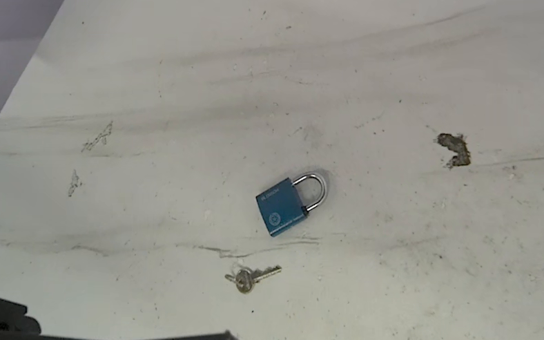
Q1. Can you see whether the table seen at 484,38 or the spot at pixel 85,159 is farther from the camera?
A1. spot at pixel 85,159

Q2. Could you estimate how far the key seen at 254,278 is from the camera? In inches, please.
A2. 16.1

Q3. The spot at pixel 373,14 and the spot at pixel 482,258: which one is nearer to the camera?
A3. spot at pixel 482,258

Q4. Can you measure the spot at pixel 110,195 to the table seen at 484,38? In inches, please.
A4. 15.2

